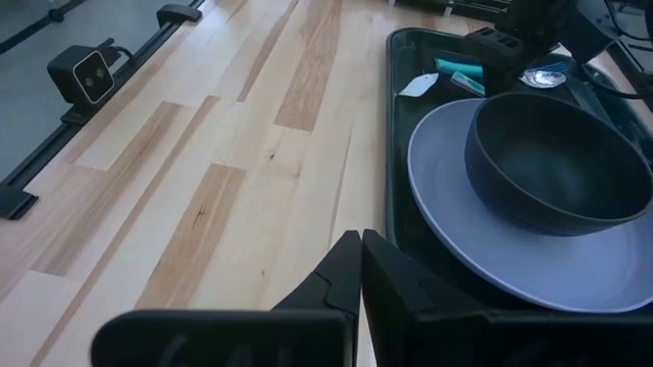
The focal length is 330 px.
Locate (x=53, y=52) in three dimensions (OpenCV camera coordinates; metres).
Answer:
(-1.442, -0.706, 1.734)

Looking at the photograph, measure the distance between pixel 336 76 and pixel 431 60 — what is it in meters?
0.15

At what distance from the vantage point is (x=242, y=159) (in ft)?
1.11

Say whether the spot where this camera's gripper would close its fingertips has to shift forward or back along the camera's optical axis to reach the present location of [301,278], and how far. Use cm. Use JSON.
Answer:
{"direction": "forward", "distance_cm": 16.0}

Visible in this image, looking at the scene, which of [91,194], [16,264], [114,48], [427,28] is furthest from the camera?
[427,28]

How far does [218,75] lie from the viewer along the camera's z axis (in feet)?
1.38

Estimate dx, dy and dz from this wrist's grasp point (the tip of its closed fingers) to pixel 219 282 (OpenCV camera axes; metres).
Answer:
(-0.095, 0.057, 0.150)

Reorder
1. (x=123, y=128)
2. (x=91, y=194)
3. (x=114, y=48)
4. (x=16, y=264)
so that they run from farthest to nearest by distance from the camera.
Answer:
(x=114, y=48) → (x=123, y=128) → (x=91, y=194) → (x=16, y=264)

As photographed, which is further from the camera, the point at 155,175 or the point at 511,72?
the point at 511,72

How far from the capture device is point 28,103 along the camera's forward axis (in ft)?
4.88

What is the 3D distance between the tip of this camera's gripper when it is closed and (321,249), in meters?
0.18

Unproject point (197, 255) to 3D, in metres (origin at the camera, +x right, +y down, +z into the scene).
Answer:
(-0.106, 0.056, 0.271)

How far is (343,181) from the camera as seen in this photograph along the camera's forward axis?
338 mm

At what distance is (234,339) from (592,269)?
1.181 feet

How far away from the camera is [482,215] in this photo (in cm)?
32.1

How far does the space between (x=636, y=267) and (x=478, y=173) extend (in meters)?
0.16

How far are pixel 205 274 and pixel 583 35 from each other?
16.74 inches

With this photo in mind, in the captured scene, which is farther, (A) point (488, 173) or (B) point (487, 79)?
(B) point (487, 79)

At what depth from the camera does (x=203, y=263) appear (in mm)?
267

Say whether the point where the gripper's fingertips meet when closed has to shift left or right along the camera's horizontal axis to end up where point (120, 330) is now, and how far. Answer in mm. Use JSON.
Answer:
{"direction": "left", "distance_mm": 33}

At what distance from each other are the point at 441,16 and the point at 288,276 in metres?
0.57

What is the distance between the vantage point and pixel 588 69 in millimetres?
515

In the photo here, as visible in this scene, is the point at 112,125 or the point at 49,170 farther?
the point at 112,125

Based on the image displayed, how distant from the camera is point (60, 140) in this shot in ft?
1.07

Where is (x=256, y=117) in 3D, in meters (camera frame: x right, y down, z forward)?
(-0.081, -0.079, 0.382)

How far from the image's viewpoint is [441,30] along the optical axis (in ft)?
1.90

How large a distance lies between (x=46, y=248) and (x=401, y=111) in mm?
376
